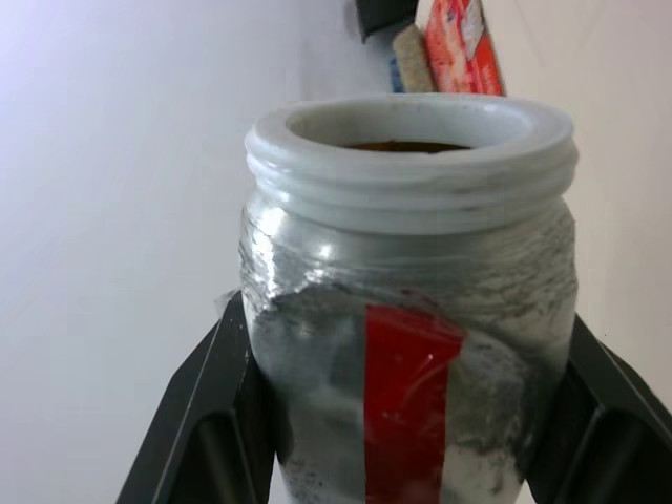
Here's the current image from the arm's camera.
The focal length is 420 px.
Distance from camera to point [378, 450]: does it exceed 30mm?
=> yes
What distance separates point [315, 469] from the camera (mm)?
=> That's 65mm.
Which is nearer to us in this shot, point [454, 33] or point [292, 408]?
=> That would be point [292, 408].
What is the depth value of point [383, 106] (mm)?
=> Roughly 68mm.
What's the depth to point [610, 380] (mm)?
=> Estimated at 60mm.
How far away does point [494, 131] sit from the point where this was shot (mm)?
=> About 65mm.
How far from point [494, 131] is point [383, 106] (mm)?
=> roughly 18mm
